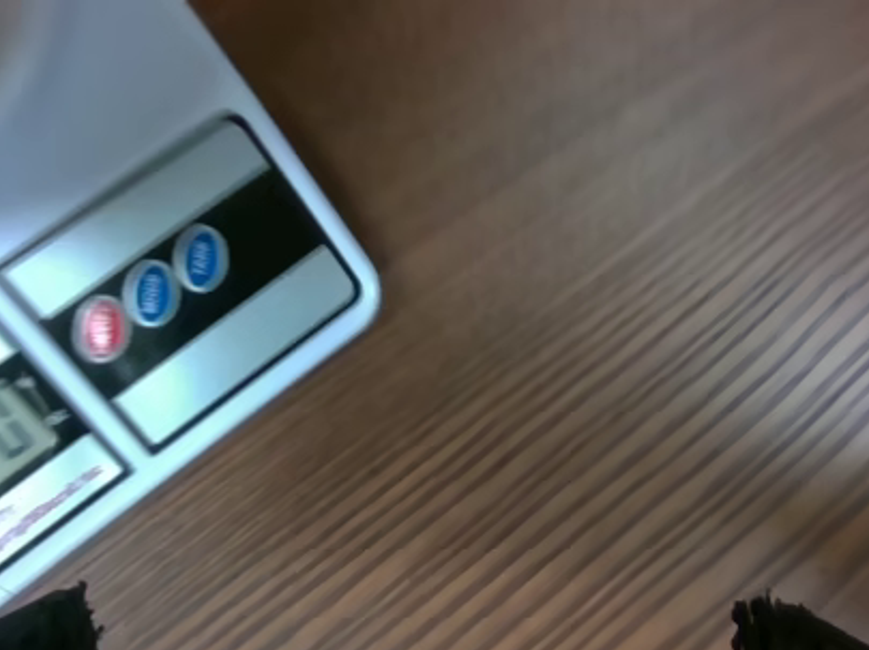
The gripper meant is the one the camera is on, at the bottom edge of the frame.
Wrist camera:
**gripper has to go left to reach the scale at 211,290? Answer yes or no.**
yes

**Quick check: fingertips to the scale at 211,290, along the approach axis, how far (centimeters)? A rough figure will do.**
9 centimeters

